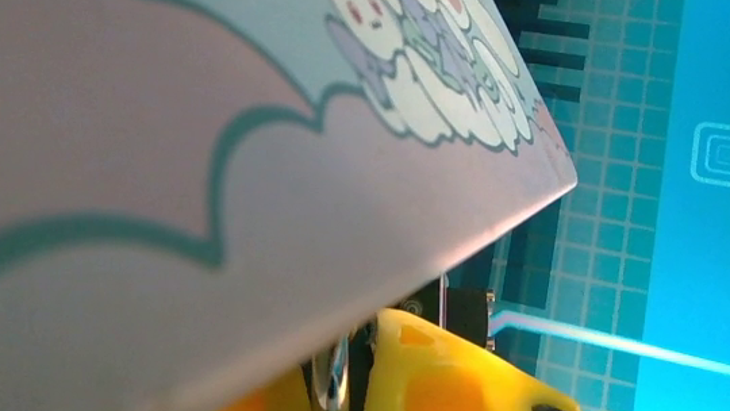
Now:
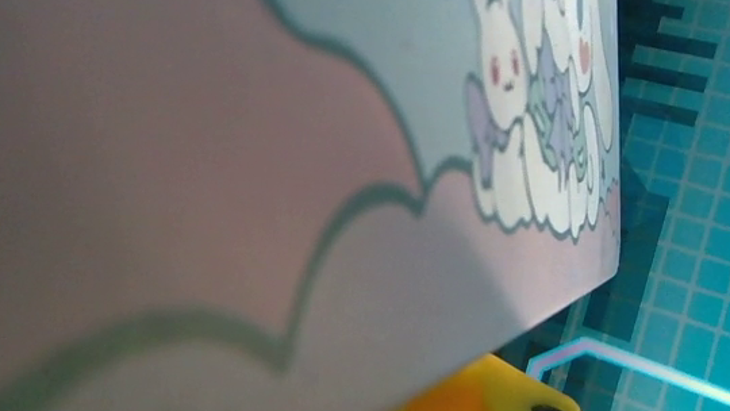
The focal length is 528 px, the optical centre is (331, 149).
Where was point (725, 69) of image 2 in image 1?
[599, 47]
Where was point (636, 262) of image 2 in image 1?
[542, 234]
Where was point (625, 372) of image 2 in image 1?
[543, 338]
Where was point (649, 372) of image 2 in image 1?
[564, 335]
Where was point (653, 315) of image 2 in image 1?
[563, 281]
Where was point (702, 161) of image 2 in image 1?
[589, 132]
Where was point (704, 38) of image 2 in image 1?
[578, 21]
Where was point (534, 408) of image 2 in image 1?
on the gripper
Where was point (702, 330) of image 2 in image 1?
[605, 288]
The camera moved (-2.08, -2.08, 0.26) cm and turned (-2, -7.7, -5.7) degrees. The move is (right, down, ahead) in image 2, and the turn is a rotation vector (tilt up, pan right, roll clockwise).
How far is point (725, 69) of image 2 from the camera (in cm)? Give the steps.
Match in image 1: (599, 47)
Lens distortion: small
With the camera's turn undone = (599, 47) rotated by (2, 7.7, 5.7) degrees = (709, 52)
Disparity in y = 52 − 69 = -17 px
Pixels from centre = 52 − 149 = -97 px
Depth = (focal length × move down − pixels from centre × move ahead) / disparity = (528 × (-2.08) − (-97) × 0.26) / (-17) = (-1098.24 − (-25.22)) / (-17) = -1073.02 / (-17) = 63.1 cm
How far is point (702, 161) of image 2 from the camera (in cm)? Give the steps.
Match in image 1: (589, 132)
Lens distortion: small
With the camera's turn undone = (589, 132) rotated by (2, 7.7, 5.7) degrees = (685, 143)
Disparity in y = 143 − 161 = -18 px
Pixels from centre = 143 − 149 = -6 px
Depth = (focal length × move down − pixels from centre × move ahead) / disparity = (528 × (-2.08) − (-6) × 0.26) / (-18) = (-1098.24 − (-1.56)) / (-18) = -1096.68 / (-18) = 60.9 cm
